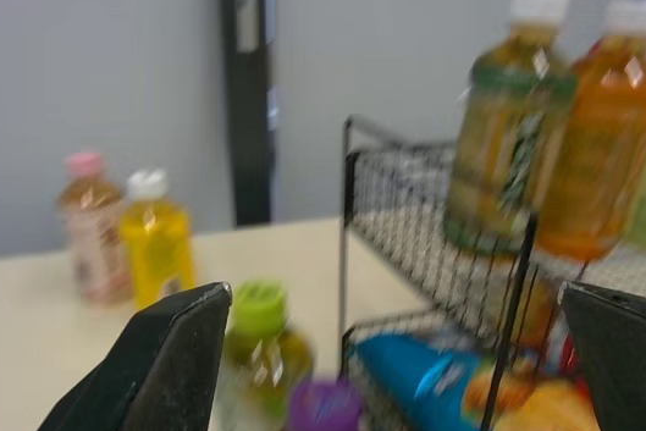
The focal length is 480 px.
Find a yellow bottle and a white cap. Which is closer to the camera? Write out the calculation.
Yellow bottle: at (154, 225), depth ≈ 41.7 cm
White cap: at (537, 5), depth ≈ 24.6 cm
Compare the depths: 24.6 < 41.7
Closer to the camera: white cap
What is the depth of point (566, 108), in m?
0.259
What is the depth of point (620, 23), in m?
0.261
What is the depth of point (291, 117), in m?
0.802
